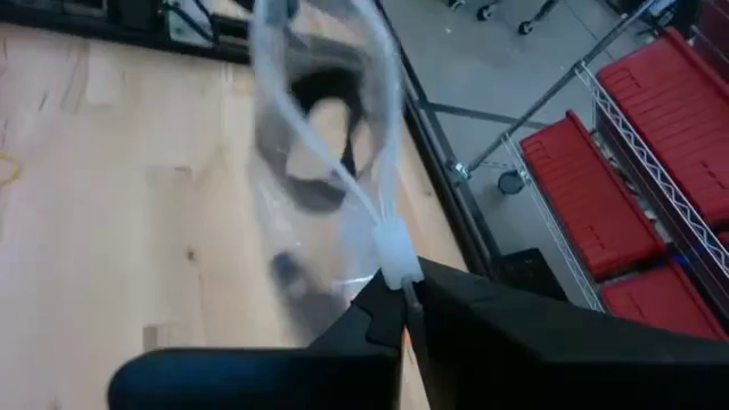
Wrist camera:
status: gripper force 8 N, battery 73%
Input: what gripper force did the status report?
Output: The reported gripper force is 8 N.
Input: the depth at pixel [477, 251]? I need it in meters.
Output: 0.475 m
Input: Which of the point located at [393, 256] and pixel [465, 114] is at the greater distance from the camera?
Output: pixel [465, 114]
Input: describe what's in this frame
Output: A black gripper holds a clear plastic bag with dark items inside above a wooden table, with red bins on a wire rack off to the right.
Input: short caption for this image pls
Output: Gripper holding up a clear bag
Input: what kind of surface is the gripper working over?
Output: It's a light wooden tabletop with visible grain and knots.
